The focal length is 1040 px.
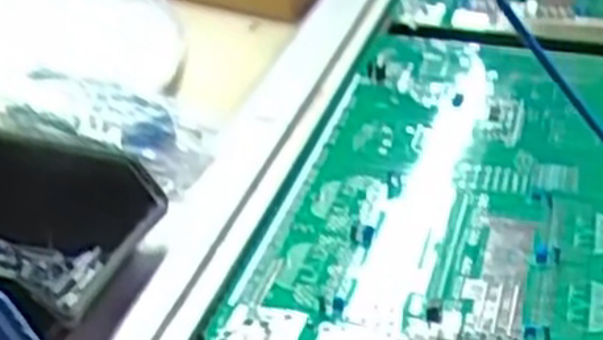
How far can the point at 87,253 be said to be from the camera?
0.486 m

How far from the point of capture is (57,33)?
2.138 feet

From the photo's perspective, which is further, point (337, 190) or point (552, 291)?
point (337, 190)

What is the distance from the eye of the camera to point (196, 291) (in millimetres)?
463

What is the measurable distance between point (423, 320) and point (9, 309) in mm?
167

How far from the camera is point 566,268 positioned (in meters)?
0.483

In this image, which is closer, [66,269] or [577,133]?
[66,269]

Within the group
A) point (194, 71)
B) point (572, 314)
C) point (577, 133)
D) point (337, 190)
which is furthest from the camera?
point (194, 71)

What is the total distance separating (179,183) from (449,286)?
0.473 ft

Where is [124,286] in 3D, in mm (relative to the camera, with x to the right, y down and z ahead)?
(-77, 51, 459)

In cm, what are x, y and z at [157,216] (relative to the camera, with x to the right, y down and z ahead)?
(-6.5, 2.1, 47.5)

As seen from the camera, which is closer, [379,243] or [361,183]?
[379,243]

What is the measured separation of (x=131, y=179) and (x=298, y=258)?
0.087 metres

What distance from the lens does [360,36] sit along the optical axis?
2.598 feet

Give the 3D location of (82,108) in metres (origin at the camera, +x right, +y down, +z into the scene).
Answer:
(-0.107, -0.030, 0.525)

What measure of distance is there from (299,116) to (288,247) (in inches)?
5.64

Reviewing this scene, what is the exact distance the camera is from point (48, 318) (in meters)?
0.383

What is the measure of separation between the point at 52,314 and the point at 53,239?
0.121m

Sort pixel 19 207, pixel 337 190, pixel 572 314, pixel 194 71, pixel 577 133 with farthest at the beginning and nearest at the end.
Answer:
pixel 194 71 → pixel 577 133 → pixel 337 190 → pixel 19 207 → pixel 572 314

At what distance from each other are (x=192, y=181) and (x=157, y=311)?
0.104 metres

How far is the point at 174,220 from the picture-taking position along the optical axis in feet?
1.634

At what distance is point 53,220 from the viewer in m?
0.500

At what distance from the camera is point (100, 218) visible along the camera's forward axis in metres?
0.492
